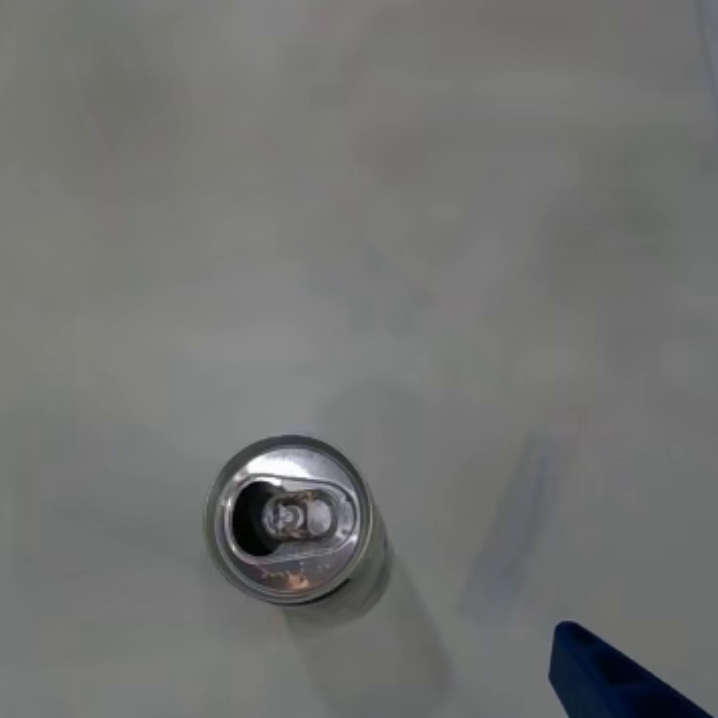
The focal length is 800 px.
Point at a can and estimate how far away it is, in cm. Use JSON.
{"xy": [286, 520], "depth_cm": 24.0}
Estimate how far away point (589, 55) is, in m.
0.384
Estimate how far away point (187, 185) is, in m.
0.410
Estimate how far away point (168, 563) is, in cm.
35.2
